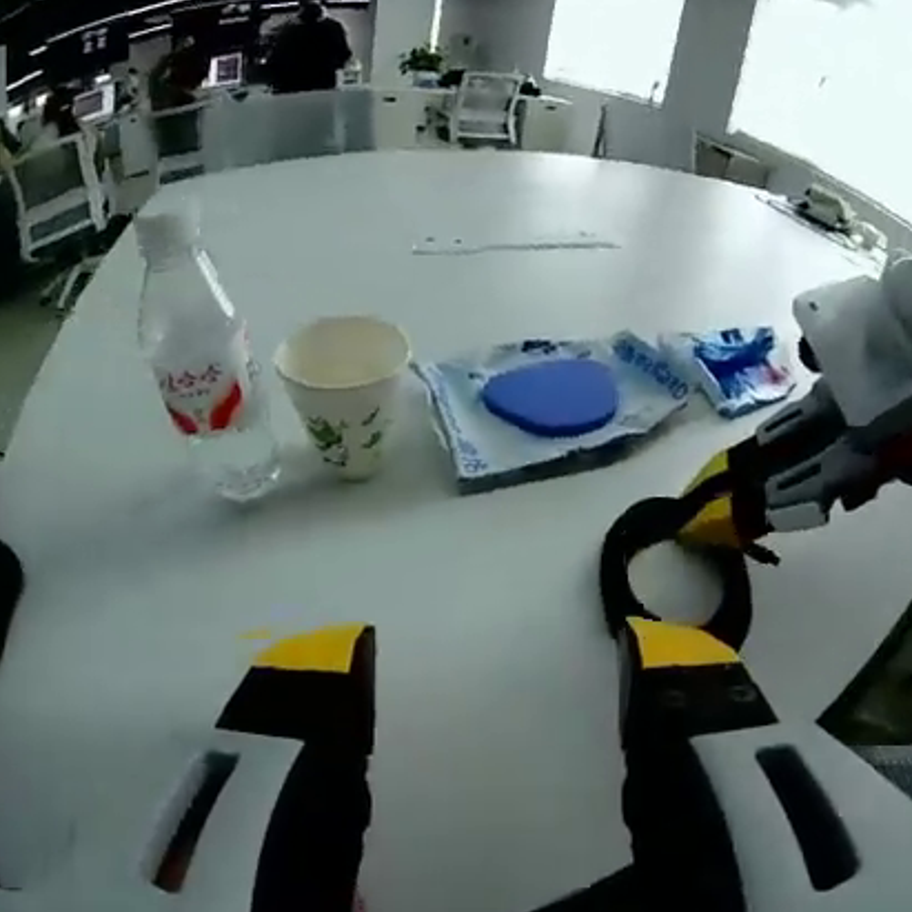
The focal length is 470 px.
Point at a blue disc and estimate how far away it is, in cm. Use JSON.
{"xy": [560, 398], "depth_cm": 34.0}
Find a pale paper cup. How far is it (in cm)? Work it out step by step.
Position in the image: (342, 365)
Edge pixels: (317, 451), (353, 318)
Apparent size = √((353 - 317)² + (451 - 318)²) = 138 px
Real size ≈ 8.0 cm
Depth = focal length × real size / apparent size = 470 × 8.0 / 138 = 27.2 cm
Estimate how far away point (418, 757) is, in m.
0.169
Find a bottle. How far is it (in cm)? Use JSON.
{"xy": [196, 347], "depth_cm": 17.8}
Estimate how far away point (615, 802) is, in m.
0.159
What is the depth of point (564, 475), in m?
0.303
